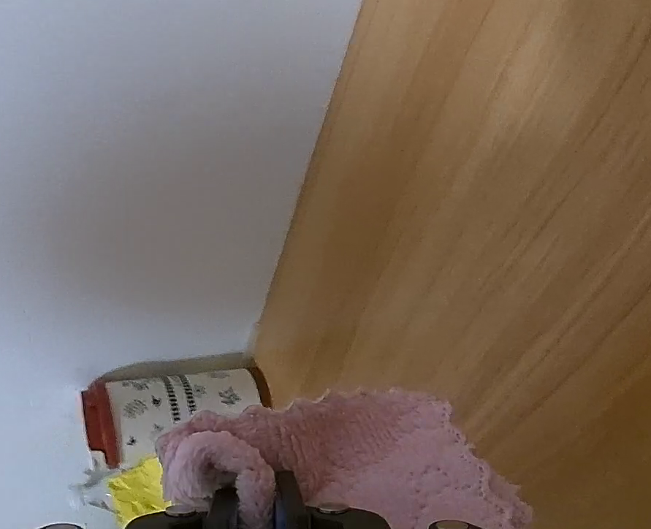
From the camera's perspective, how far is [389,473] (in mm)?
136

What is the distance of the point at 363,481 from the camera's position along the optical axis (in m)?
0.13

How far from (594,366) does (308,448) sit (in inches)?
6.58

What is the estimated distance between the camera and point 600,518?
224 mm

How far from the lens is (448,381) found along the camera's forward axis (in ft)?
1.05

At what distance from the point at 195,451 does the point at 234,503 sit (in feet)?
0.05

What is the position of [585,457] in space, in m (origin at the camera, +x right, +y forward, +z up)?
(0.132, 0.236, -0.089)

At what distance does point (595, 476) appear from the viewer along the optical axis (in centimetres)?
23.0

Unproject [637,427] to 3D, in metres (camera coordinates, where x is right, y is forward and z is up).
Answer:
(0.146, 0.212, -0.067)

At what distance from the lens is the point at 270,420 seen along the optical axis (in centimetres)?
13.2

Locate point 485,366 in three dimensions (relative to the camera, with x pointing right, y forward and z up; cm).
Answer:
(9.1, 29.4, -5.5)

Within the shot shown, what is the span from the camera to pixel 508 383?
0.918 feet

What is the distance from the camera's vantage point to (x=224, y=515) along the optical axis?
0.10 metres

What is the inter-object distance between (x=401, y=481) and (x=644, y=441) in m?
0.15

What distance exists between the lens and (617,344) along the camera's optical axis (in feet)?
0.73
